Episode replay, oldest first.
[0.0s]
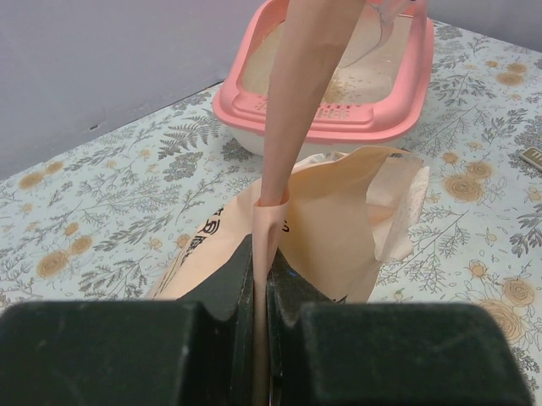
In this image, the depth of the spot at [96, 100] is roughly 59.7 cm.
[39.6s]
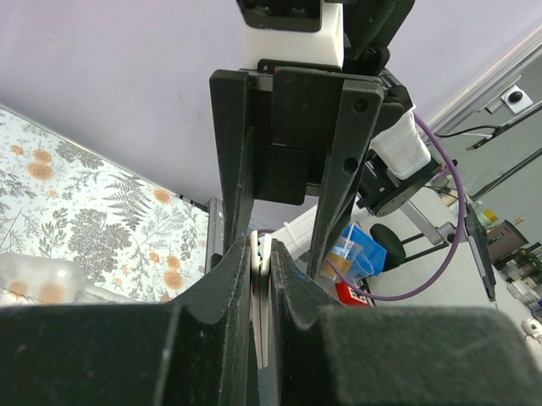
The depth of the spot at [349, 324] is 3.3 cm.
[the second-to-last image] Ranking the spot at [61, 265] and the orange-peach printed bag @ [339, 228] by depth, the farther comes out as the spot at [61, 265].
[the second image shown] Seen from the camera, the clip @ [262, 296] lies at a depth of 13.4 cm.
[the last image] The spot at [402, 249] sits 205.9 cm from the camera.
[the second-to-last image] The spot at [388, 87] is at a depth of 57.8 cm.
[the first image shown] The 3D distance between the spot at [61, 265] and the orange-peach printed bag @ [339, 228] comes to 41.4 cm.
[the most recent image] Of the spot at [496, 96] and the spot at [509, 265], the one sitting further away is the spot at [509, 265].
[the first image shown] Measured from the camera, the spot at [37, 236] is 46.3 cm away.
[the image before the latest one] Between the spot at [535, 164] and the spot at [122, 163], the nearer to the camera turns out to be the spot at [535, 164].
